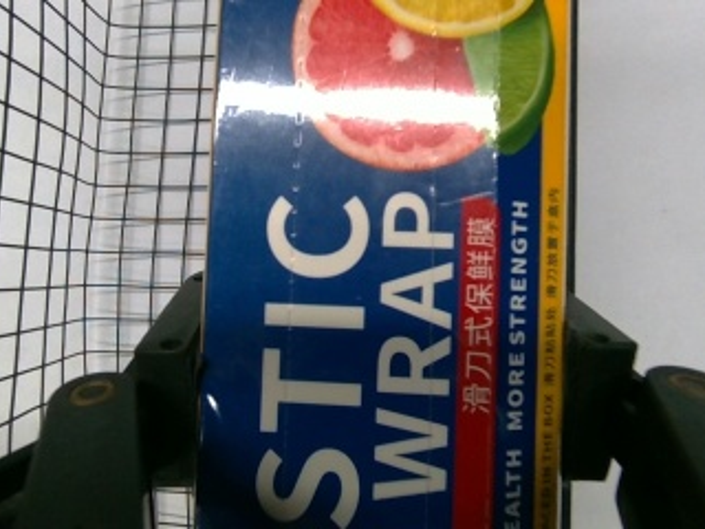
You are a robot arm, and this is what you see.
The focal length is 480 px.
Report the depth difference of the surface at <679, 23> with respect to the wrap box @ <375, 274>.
roughly 111 millimetres
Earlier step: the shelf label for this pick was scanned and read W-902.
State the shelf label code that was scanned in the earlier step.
The scanned shelf label code was W-902.
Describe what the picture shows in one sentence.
A black gripper holds a mostly blue box of plastic wrap with citrus fruit pictured on it, beside a black wire mesh and a pale surface.
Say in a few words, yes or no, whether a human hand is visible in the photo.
No, no human hand is visible.
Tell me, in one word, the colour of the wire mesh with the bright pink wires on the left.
Black
